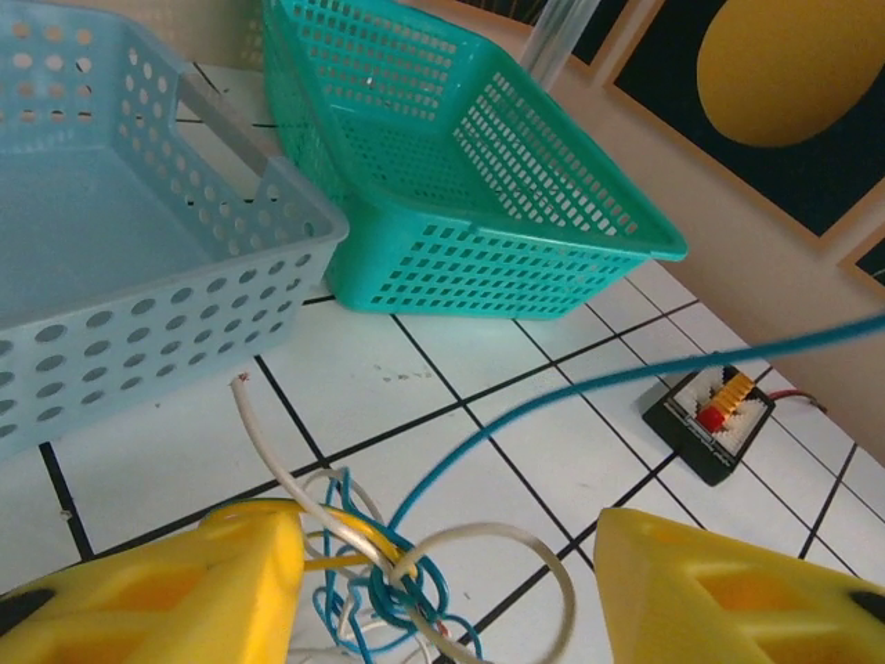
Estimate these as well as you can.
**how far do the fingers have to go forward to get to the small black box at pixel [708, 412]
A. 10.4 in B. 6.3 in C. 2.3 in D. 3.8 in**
A

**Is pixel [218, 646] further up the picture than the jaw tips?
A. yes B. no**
B

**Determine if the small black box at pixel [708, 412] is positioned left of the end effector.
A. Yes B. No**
B

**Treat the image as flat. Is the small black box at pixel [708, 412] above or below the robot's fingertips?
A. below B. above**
B

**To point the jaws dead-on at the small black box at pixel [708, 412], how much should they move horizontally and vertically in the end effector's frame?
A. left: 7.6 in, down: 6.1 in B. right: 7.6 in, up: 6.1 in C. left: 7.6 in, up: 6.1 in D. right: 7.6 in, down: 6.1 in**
D

